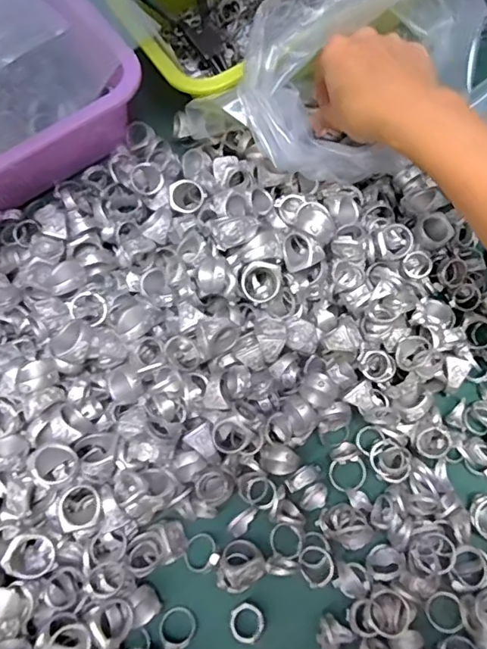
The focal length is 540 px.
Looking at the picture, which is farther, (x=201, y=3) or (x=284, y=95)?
(x=201, y=3)

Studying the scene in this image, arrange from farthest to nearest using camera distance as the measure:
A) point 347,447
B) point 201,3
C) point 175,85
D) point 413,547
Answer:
point 201,3 → point 175,85 → point 347,447 → point 413,547

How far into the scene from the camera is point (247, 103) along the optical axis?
14.30 inches

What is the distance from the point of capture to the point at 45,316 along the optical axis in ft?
1.28

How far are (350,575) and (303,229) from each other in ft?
0.72

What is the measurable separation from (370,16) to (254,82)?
0.09 metres

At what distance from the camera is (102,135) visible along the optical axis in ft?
1.49

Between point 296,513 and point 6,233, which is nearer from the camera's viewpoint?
point 296,513

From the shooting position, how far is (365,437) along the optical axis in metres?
0.37

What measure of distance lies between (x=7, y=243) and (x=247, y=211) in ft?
0.67

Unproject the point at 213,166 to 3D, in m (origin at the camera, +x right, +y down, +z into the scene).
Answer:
(-0.024, -0.131, 0.443)

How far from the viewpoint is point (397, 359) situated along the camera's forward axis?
35.7 centimetres

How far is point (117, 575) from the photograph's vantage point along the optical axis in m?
0.34

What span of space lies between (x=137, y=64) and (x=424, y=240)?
265mm

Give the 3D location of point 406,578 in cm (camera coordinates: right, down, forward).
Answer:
(10.0, 15.5, 32.5)

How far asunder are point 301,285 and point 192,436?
12.0cm

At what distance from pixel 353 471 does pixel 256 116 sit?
0.816 feet

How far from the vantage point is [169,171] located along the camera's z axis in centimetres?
44.9

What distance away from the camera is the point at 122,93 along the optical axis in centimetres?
43.9

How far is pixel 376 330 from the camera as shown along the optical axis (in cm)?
35.8

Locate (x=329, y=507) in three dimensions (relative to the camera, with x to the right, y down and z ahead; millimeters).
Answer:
(57, 121, 356)

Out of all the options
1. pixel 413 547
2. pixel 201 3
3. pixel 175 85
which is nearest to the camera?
pixel 413 547
